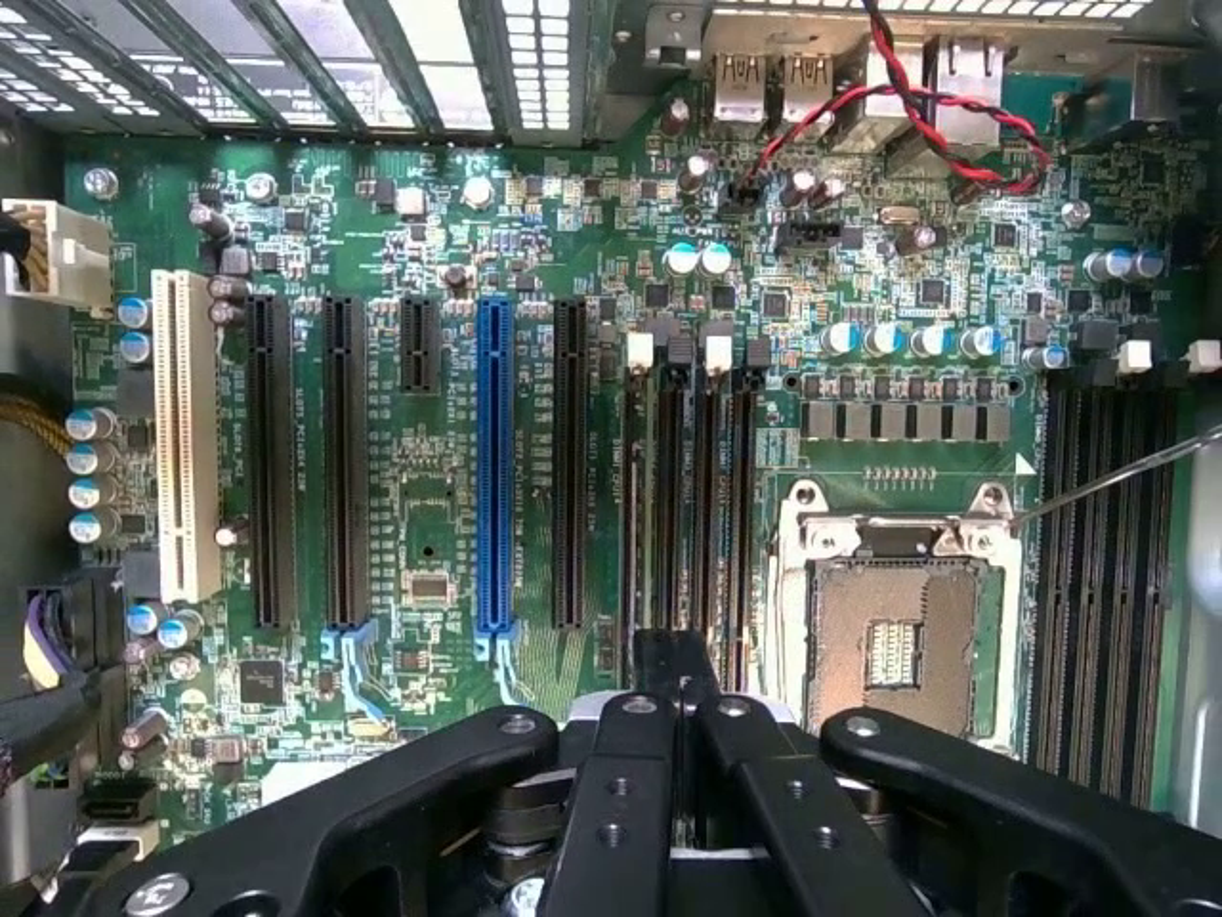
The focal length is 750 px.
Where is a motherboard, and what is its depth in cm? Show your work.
Position in the image: (468, 415)
Edge pixels: (88, 493), (1046, 409)
Size in pixels = √((1046 − 88)² + (493 − 409)²) = 962 px
Actual size ≈ 26.8 cm
Depth = focal length × actual size ÷ size in pixels = 750 × 26.8 ÷ 962 = 20.9 cm
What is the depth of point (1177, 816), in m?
0.227
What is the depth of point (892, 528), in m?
0.217
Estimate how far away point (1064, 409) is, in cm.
21.4
